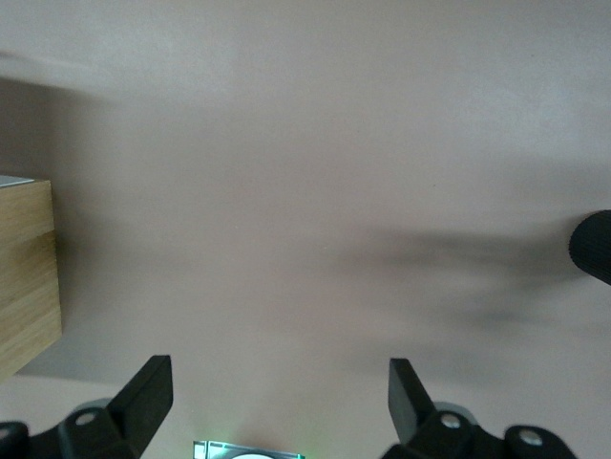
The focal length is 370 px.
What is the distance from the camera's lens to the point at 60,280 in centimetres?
57.3

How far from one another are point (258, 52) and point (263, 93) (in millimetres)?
50

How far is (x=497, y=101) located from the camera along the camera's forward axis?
1.550ft

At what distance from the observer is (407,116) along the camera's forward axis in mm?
483

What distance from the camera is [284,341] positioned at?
0.581 meters

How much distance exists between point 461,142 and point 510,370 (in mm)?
365

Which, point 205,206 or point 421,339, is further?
point 421,339

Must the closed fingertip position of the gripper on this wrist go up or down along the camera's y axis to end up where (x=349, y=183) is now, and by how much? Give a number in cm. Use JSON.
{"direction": "up", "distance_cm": 12.6}

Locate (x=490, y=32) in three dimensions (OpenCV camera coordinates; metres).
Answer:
(0.225, -0.245, 0.452)

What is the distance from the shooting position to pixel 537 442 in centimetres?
9.3

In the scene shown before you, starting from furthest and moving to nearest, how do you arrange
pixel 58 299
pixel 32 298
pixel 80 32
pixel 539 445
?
pixel 58 299 > pixel 32 298 > pixel 80 32 > pixel 539 445

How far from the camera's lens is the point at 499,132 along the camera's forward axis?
1.583 feet

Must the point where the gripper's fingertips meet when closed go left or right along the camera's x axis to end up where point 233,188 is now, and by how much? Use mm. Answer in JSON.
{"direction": "left", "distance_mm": 94}

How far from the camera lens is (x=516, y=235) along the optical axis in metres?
0.518

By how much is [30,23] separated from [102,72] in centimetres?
10.4

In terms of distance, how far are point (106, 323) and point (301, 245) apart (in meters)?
0.343

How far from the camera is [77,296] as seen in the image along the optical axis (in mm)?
579

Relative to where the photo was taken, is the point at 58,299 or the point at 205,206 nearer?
the point at 205,206

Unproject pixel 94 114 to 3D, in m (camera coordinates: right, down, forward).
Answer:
(-0.293, -0.160, 0.502)

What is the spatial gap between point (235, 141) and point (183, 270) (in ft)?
0.687

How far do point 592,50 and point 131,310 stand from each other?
0.730 m

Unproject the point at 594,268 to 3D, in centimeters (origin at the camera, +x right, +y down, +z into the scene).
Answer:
(36.9, 4.8, 47.1)

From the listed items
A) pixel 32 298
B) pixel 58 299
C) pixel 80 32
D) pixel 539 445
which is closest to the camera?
pixel 539 445

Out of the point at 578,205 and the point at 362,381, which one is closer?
the point at 578,205

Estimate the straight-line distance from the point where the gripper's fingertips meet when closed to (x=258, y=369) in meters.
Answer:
0.469

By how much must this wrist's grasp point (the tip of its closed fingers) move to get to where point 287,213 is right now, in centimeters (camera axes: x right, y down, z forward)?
(-1.8, -8.4, 36.2)

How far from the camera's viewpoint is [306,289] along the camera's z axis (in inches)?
21.87
